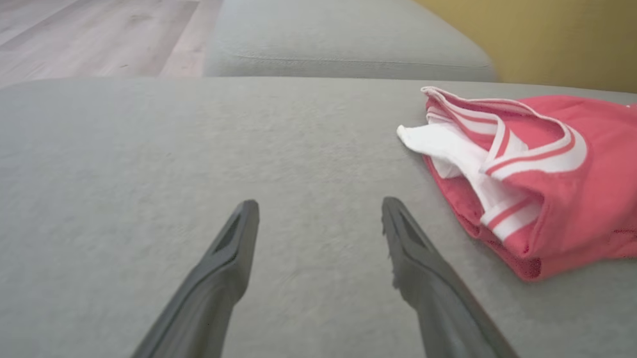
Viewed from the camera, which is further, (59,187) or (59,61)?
(59,61)

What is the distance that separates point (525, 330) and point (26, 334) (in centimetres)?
23.2

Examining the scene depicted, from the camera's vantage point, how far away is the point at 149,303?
146 mm

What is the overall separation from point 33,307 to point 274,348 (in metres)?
0.115

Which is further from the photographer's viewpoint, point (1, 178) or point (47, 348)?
point (1, 178)

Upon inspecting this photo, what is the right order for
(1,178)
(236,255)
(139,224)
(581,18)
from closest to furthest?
(236,255)
(139,224)
(1,178)
(581,18)

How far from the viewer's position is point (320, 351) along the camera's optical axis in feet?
0.449

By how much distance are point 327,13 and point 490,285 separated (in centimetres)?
59.3

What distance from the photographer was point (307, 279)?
0.526 feet

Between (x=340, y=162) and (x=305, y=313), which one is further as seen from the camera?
(x=340, y=162)

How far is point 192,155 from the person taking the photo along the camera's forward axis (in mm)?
227

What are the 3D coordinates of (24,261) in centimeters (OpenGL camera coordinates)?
(-15.3, -4.3, -15.6)

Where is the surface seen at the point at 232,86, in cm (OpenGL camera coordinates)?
(-9.2, 10.0, -33.6)

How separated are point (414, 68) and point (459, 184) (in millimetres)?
401

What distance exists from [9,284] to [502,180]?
0.845 ft

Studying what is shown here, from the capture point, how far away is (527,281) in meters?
0.168

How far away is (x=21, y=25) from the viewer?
4.782 feet

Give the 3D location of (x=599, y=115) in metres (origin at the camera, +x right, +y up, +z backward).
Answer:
(0.198, 0.045, -0.215)

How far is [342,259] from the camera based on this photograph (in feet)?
0.560

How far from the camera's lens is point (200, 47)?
141.6 centimetres

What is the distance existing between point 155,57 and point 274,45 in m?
1.015

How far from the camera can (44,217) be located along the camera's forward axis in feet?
0.584

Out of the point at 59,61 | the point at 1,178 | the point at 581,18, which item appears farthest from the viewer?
the point at 59,61
